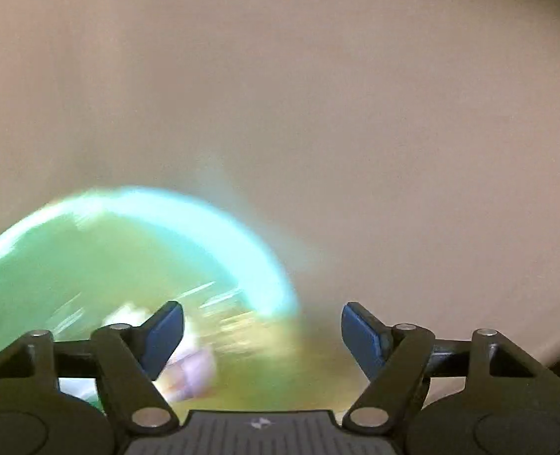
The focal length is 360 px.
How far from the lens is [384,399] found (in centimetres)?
6.2

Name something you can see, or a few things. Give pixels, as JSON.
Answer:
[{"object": "bin", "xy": [167, 208]}]

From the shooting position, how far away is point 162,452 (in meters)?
0.046

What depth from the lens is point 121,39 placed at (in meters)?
0.240

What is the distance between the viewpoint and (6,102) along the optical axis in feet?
0.942

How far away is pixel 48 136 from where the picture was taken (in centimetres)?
35.0

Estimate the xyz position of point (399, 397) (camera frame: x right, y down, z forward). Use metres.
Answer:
(0.023, 0.032, 0.063)

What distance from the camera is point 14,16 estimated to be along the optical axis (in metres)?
0.238

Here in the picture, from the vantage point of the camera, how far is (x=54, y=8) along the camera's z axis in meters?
0.262

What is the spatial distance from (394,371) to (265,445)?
0.113 ft

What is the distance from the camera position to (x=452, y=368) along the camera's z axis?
83mm

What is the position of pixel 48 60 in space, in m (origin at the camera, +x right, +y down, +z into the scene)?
(-0.232, -0.169, 0.295)

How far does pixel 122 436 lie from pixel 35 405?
0.057 feet
